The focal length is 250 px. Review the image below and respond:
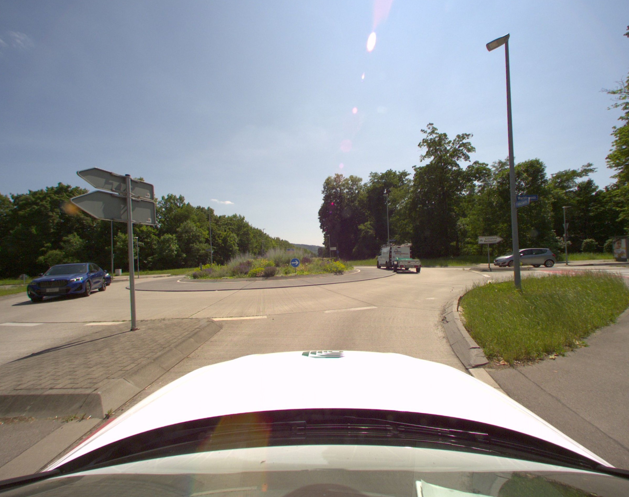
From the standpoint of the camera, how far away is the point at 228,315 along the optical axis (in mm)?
6670

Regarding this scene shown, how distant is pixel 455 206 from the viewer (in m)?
40.7

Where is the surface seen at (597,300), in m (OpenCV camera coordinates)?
(5.92, 1.07, 5.16)

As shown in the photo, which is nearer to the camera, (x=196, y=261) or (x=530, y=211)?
(x=530, y=211)

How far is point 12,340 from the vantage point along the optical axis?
5.51m

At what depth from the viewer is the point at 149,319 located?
660 cm

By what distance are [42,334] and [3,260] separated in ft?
210

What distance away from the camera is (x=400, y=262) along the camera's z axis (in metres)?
17.0

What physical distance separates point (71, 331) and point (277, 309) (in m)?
4.71

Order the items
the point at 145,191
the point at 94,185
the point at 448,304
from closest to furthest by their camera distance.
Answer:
the point at 94,185 → the point at 145,191 → the point at 448,304

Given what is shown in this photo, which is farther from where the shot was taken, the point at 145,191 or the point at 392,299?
the point at 392,299

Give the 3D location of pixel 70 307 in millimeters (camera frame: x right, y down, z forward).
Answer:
(-8828, 2116, 9320)

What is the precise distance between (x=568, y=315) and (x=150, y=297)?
12914mm

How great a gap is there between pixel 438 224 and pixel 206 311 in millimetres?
35438

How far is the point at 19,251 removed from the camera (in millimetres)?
50987

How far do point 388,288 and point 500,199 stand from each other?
3057 cm

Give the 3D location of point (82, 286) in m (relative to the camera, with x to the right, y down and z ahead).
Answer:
(-10.69, 1.75, 11.84)

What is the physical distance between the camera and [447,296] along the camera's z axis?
27.1ft

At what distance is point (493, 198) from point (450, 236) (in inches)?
390

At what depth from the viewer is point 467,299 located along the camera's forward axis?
5.13m

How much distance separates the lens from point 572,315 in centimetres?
456

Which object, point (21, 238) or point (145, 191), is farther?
point (21, 238)

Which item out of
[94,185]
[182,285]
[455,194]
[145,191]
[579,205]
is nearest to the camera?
[94,185]
